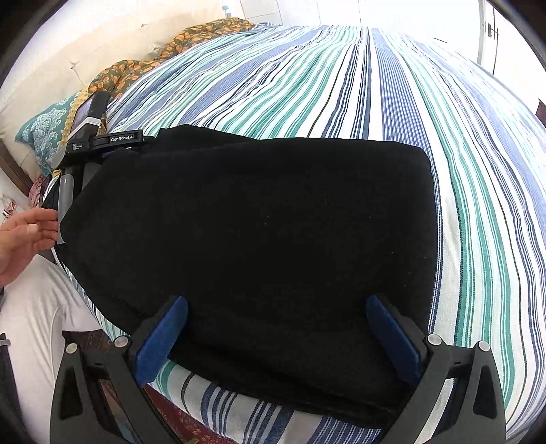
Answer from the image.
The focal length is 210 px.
Prompt: How far apart are the spot at pixel [219, 266] and the spot at pixel [105, 203] in real space, point to point?
Response: Approximately 16.4 centimeters.

Prompt: What's the camera's distance to the spot at pixel [219, 266]?
Response: Roughly 12.1 centimeters.

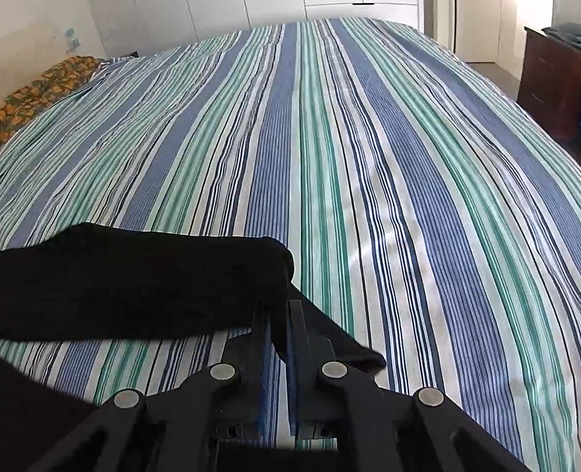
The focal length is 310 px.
Prompt: How far apart are the spot at pixel [287, 65] and the spot at pixel [359, 306] in real space, point to point?
Response: Approximately 73.1 centimeters.

Prompt: What's the camera's distance to the spot at pixel [515, 227]?
Response: Roughly 31.6 centimeters.

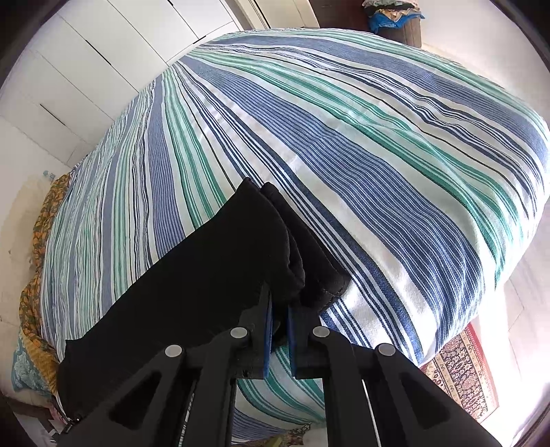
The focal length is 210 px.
Prompt: How far apart are the spot at pixel [276, 58] and the spot at pixel [301, 58] in real space, point to point?
Response: Approximately 7.9 centimeters.

Prompt: What's the camera's distance to the spot at pixel [276, 58]?
Response: Roughly 36.1 centimeters.

